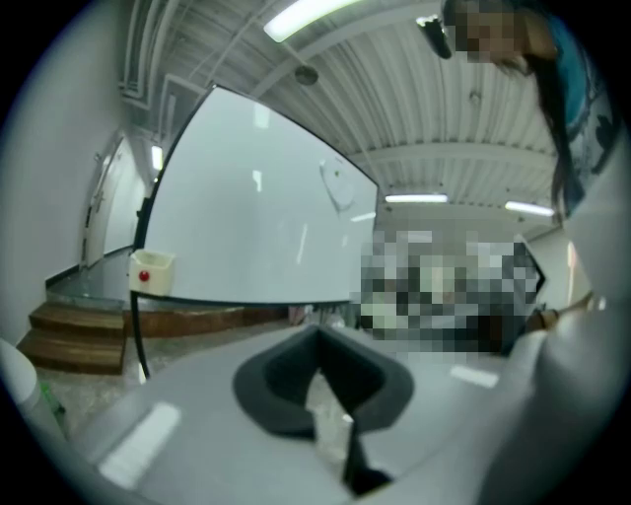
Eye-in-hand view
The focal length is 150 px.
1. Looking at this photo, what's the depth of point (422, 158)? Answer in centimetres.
167.1 cm
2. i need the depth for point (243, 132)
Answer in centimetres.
48.7 cm
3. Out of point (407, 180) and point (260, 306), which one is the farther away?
point (407, 180)
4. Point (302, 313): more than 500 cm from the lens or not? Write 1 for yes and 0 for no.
0
